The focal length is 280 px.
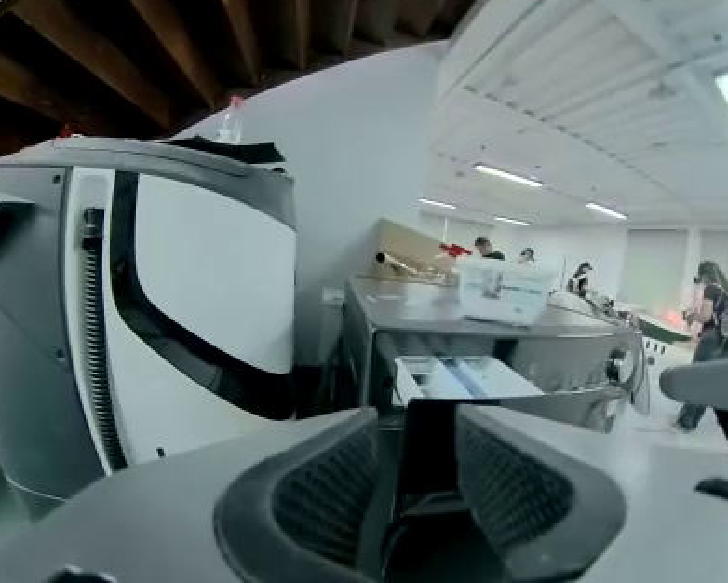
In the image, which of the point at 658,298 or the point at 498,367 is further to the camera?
the point at 658,298

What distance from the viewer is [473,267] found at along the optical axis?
419 millimetres

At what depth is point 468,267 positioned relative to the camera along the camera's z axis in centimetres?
42.3

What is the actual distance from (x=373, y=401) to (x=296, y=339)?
1.52 metres

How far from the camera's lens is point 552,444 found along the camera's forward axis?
6.7 cm

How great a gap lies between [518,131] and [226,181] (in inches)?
144.69

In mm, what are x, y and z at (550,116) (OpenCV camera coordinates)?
(1964, -1945, 2304)

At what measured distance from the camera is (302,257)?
1708 mm

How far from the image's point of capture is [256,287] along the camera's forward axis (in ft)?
1.54

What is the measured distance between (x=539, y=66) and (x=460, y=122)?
53.82 inches

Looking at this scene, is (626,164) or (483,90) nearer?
(483,90)

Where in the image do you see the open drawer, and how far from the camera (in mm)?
(451,375), 342 mm

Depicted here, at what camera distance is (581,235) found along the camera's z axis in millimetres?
5007

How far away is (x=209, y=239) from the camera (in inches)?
15.99

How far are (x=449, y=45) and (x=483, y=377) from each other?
7.400 feet

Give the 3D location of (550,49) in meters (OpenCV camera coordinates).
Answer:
(1.320, -1.861, 1.389)

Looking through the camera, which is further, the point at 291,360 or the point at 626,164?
the point at 626,164

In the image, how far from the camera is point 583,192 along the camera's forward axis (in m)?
4.10
